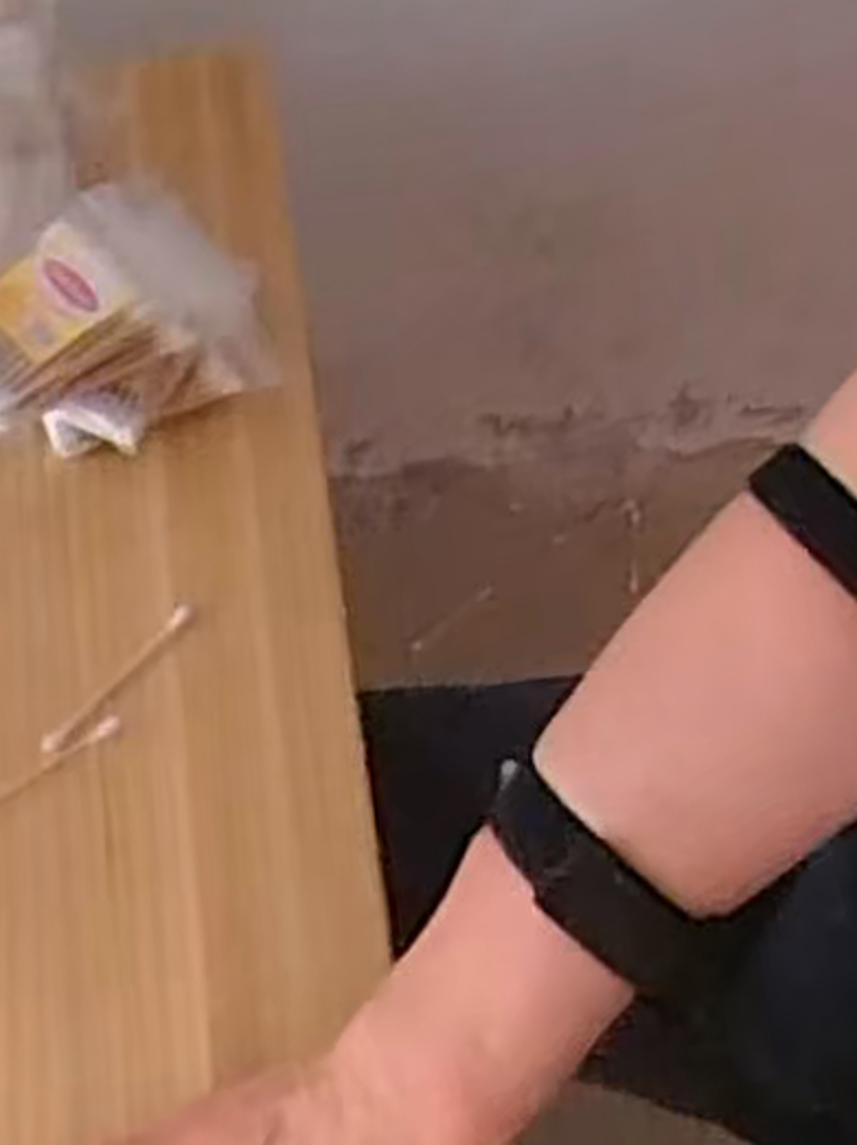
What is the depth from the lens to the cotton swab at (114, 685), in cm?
52.5
